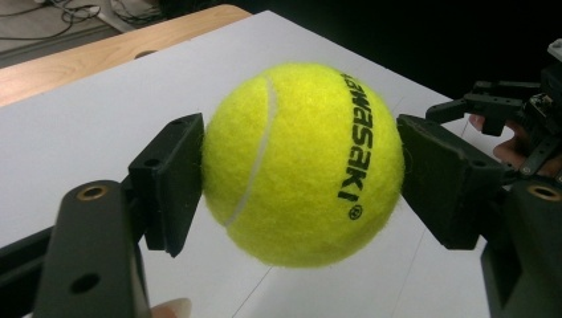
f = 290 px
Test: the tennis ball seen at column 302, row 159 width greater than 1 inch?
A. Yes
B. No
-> A
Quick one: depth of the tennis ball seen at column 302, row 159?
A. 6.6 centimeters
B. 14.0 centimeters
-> A
